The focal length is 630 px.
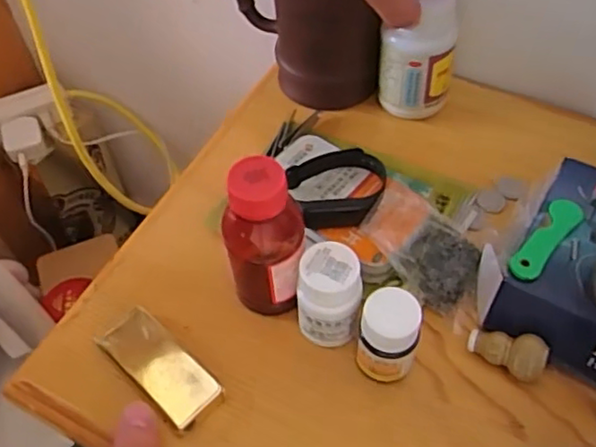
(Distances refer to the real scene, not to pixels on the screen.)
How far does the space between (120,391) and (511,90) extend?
0.358 metres

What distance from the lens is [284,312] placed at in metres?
0.377

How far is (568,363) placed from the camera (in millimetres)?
343

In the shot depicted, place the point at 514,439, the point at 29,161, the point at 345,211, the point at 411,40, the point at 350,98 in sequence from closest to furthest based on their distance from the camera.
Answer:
1. the point at 514,439
2. the point at 345,211
3. the point at 411,40
4. the point at 350,98
5. the point at 29,161

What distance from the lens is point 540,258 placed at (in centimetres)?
34.2

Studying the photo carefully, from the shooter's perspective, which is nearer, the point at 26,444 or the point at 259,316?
the point at 259,316

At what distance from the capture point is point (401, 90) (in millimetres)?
451

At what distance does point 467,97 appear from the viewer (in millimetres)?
492

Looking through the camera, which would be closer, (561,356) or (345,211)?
(561,356)

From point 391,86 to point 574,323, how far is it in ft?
0.683

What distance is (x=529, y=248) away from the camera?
1.129ft

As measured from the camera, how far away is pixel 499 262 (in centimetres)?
34.8

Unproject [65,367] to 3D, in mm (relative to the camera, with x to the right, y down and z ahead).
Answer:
(-135, 84, 363)

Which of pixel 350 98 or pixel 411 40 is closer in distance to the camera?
pixel 411 40

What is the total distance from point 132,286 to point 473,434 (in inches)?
8.59

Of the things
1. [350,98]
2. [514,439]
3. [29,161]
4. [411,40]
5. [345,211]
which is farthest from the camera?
[29,161]

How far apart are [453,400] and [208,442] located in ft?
0.436

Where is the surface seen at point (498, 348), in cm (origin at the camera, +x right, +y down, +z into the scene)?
(11.0, 6.9, 34.9)

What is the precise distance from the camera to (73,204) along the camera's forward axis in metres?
0.821

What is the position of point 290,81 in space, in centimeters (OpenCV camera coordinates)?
(-0.5, -10.6, 47.6)

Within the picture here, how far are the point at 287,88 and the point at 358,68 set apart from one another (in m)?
0.058

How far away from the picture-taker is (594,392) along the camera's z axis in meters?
0.340

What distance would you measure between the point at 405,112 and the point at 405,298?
196 millimetres
